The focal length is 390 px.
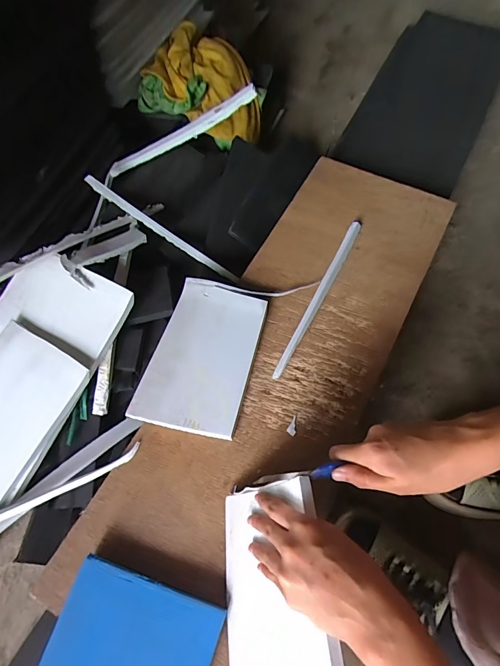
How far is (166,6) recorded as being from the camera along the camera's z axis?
0.669 meters

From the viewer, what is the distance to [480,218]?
0.720m

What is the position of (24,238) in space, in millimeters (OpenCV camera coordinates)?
(-465, -196, 802)

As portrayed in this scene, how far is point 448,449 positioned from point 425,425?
28 millimetres

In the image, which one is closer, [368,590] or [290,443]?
[368,590]

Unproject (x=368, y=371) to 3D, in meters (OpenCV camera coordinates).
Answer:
(0.151, 0.049, 0.492)

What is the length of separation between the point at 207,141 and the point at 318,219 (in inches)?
10.30

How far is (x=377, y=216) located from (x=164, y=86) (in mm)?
403

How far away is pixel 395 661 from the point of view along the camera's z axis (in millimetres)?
248

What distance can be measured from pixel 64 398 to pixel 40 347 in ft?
0.233

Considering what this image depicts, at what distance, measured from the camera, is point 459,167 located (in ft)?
3.604

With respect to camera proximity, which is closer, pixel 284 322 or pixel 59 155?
pixel 284 322

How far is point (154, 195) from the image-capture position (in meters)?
0.606

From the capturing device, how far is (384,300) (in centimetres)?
52.8

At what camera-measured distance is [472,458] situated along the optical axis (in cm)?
30.0

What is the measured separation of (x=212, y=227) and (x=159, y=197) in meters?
0.096

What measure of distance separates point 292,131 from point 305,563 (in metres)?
0.799

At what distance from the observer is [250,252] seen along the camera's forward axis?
62.1 cm

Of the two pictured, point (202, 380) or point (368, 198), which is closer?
point (202, 380)

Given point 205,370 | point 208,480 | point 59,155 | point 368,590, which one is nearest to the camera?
point 368,590

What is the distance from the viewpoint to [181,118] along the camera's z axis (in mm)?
658

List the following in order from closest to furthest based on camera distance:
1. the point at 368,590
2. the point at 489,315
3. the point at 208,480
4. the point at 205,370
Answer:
the point at 368,590 → the point at 208,480 → the point at 205,370 → the point at 489,315

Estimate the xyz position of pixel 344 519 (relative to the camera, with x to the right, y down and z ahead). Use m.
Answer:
(0.112, 0.221, 0.460)
